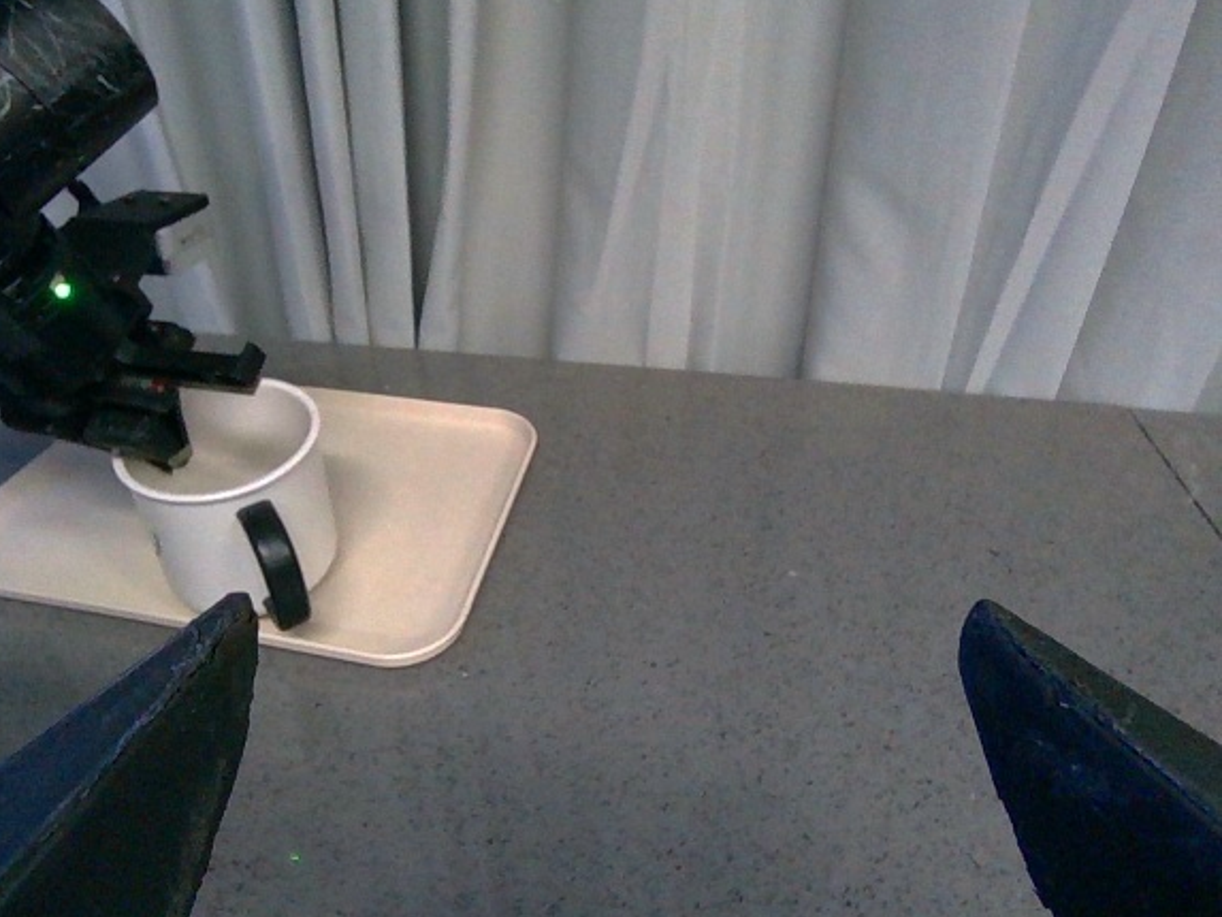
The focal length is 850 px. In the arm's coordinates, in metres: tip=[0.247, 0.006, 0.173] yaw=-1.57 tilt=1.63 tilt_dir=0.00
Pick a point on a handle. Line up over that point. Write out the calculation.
Handle: pixel (263, 523)
Where the gripper would land: below the image
Offset right in the image: about -0.134 m
Offset up in the image: about 0.237 m
Image right, in the arm's axes = (cos(yaw), sin(yaw)) = (cos(-1.57), sin(-1.57)) = (0.001, -1.000)
Image up, in the arm's axes = (-sin(yaw), cos(yaw)) = (1.000, 0.001)
Move = offset right * image right + offset up * image up = -0.134 * (0.001, -1.000) + 0.237 * (1.000, 0.001) = (0.237, 0.134) m
New position = tip + move = (0.247, 0.006) + (0.237, 0.134) = (0.484, 0.140) m
Length of the move = sqrt(0.237^2 + 0.134^2) = 0.272 m
Lined up to begin with (within 0.02 m)? 0.272 >= 0.02, so no
